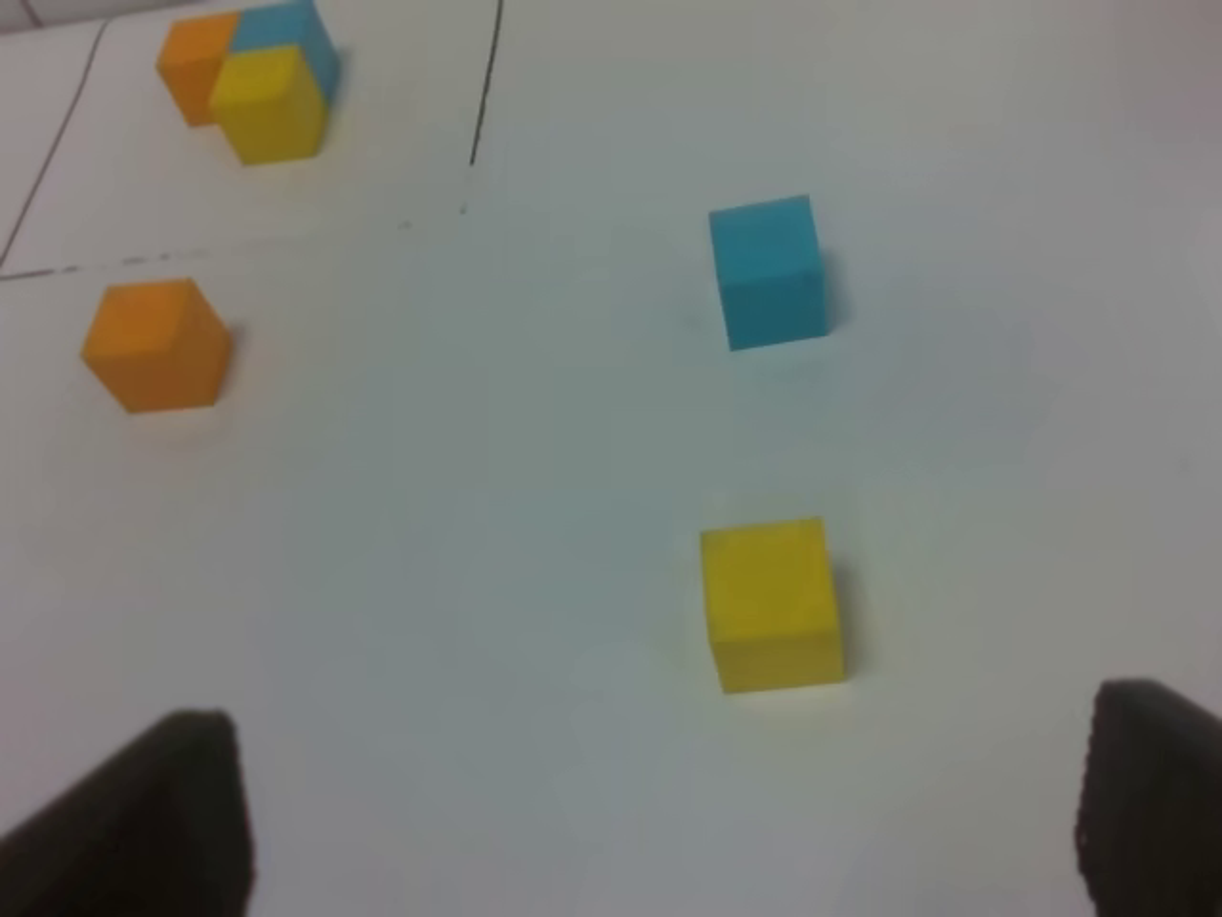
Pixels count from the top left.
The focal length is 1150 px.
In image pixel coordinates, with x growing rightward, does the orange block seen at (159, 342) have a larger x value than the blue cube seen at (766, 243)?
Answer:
no
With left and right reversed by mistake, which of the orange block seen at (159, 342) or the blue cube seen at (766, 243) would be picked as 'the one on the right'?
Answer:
the orange block
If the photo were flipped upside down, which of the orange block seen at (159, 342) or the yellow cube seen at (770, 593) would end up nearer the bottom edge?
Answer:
the orange block
